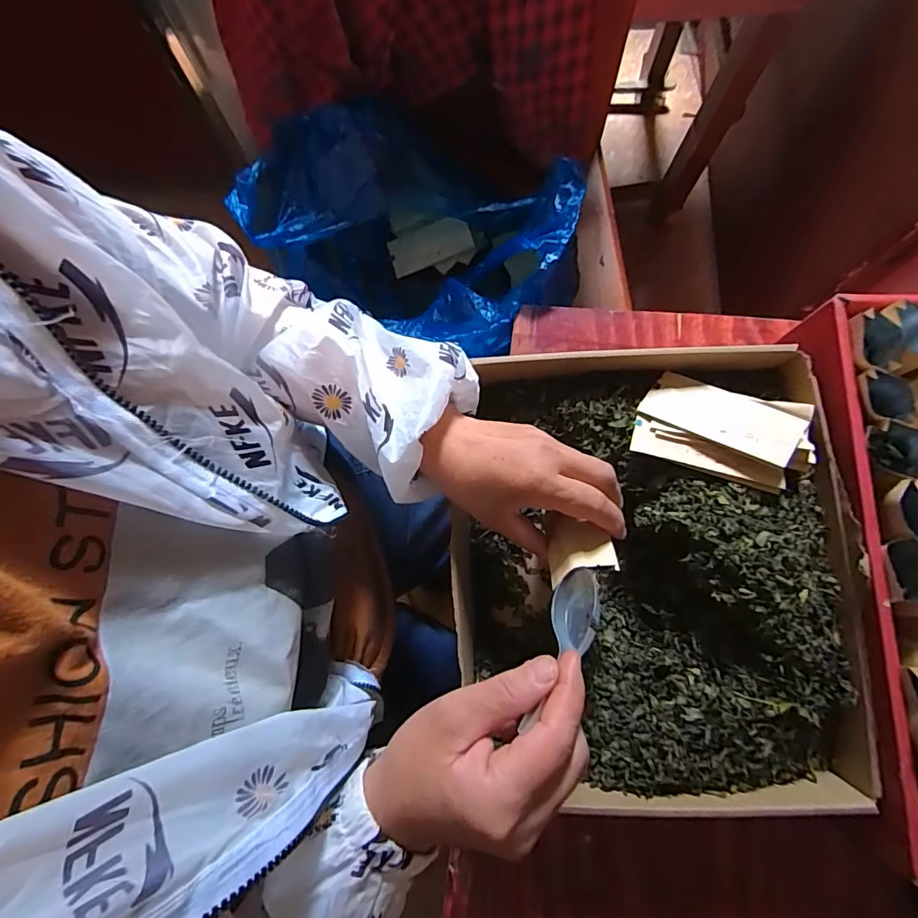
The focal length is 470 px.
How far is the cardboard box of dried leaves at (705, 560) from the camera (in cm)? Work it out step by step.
Edge pixels: (674, 349), (674, 816)
Actual size ~ 36.9 cm
Size in the image = 816 - 349 = 467 px
Depth = focal length * actual size / size in the image = 470 * 36.9 / 467 = 37.1 cm
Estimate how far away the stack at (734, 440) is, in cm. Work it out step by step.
Edge pixels: (636, 412), (813, 453)
Actual size ~ 14.0 cm
Size in the image = sqrt((813 - 636)**2 + (453 - 412)**2) = 182 px
Depth = focal length * actual size / size in the image = 470 * 14.0 / 182 = 36.2 cm
